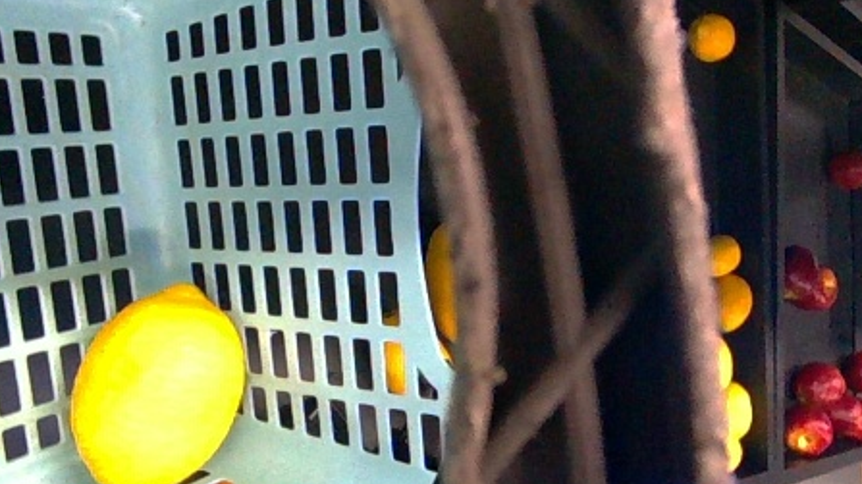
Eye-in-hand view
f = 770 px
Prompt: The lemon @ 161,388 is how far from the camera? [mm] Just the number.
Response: 295

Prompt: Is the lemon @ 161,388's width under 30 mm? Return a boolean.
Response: false

